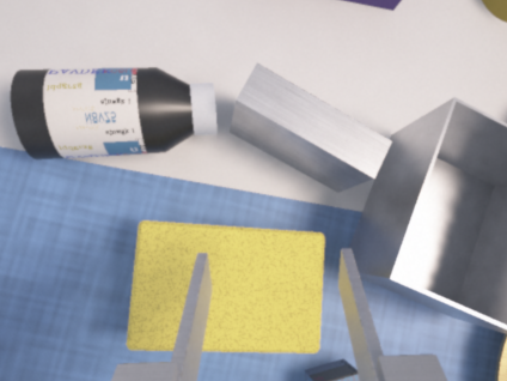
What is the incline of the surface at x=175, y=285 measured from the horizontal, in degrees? 0
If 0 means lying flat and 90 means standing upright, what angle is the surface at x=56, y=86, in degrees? 16
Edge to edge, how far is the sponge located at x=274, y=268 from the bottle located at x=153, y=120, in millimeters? 39
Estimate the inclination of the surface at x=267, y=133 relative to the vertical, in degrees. 0
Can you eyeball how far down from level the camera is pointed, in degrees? 80
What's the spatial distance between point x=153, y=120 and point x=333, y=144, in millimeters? 95
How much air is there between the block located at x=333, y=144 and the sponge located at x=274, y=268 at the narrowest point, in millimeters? 36
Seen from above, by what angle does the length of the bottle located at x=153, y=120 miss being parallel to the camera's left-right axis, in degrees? 5
